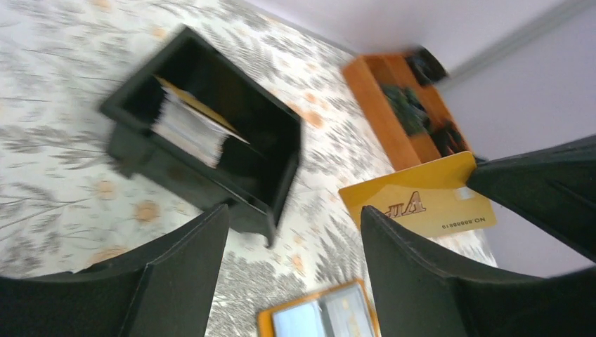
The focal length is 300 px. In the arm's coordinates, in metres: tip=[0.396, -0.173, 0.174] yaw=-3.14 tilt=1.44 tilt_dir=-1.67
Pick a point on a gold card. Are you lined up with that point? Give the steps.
Gold card: pixel (423, 196)
Spot straight below the gripper: (182, 268)
Gap right in the picture ≈ 0.079 m
Gap up in the picture ≈ 0.021 m
Picture right, in the arm's axes = (cos(yaw), sin(yaw)) = (cos(-3.14), sin(-3.14)) = (-1.000, -0.002)
Picture up, in the arm's axes = (-sin(yaw), cos(yaw)) = (0.002, -1.000)
Move = gap right · picture right + gap up · picture up = 0.079 · (-1.000, -0.002) + 0.021 · (0.002, -1.000) = (-0.079, -0.021) m
New position = tip + move = (0.396, -0.173) + (-0.079, -0.021) = (0.317, -0.194) m
Distance to move = √((-0.079)² + (-0.021)²) = 0.082 m
Lined up (within 0.02 m)? 0.082 ≥ 0.02, so no
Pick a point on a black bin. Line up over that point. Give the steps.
Black bin: pixel (183, 175)
Spot straight below the gripper: (182, 268)
Gap right in the picture ≈ -0.029 m
Gap up in the picture ≈ 0.058 m
Picture right, in the arm's axes = (cos(yaw), sin(yaw)) = (cos(-3.14), sin(-3.14)) = (-1.000, -0.002)
Picture up, in the arm's axes = (-sin(yaw), cos(yaw)) = (0.002, -1.000)
Move = gap right · picture right + gap up · picture up = -0.029 · (-1.000, -0.002) + 0.058 · (0.002, -1.000) = (0.029, -0.058) m
New position = tip + move = (0.396, -0.173) + (0.029, -0.058) = (0.425, -0.231) m
Distance to move = √(0.029² + (-0.058)²) = 0.065 m
Lined up before moving (within 0.02 m)? 0.065 ≥ 0.02, so no
